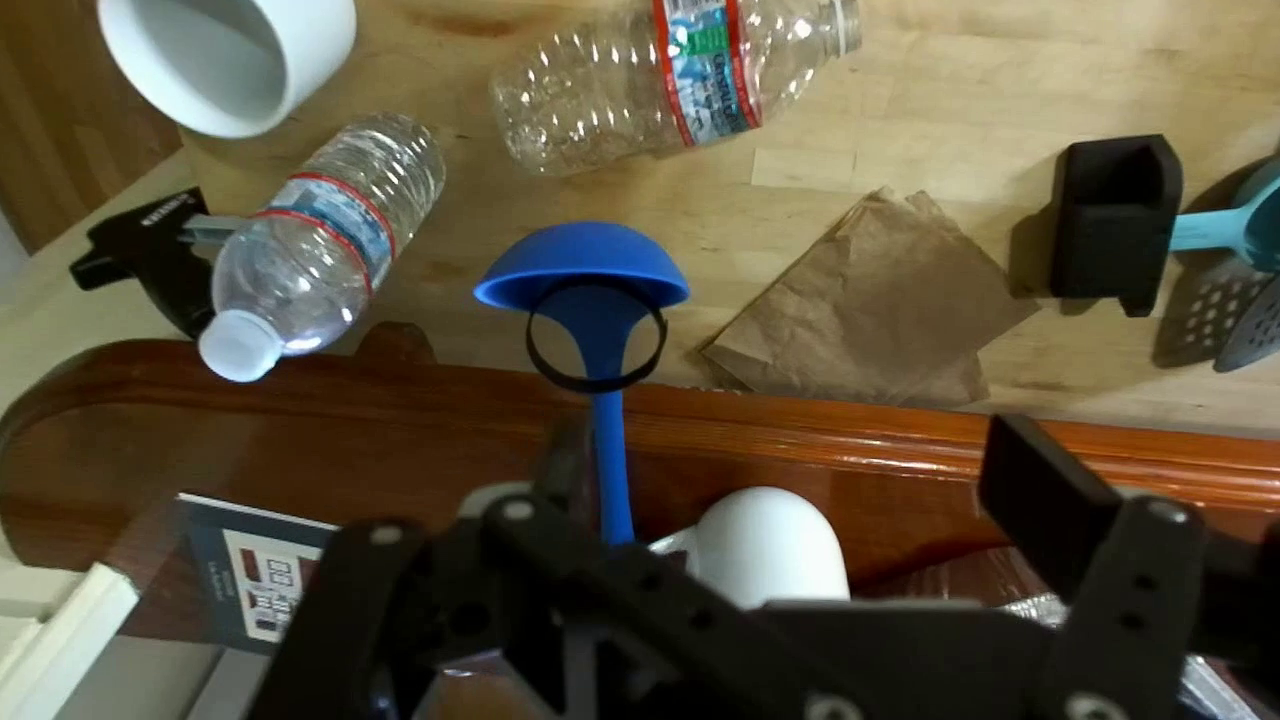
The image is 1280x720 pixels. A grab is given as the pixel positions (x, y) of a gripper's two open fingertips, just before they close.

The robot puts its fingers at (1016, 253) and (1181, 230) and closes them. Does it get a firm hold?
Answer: Yes

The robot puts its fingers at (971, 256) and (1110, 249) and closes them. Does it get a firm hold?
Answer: No

